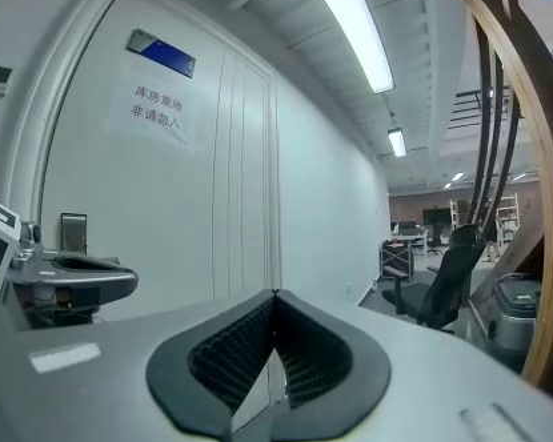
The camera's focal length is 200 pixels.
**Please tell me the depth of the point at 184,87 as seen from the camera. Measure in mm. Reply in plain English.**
The point at 184,87 appears at a camera distance of 641 mm.

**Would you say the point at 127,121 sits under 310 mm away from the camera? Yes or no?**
No.

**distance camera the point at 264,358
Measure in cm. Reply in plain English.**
Relative to the camera, the point at 264,358 sits at a depth of 10.2 cm.

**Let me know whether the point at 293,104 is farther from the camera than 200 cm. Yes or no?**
No.

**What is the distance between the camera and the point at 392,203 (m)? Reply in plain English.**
Seen from the camera, the point at 392,203 lies at a depth of 4.073 m.

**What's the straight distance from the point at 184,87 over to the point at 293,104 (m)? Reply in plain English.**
The point at 184,87 and the point at 293,104 sit about 0.842 m from each other.

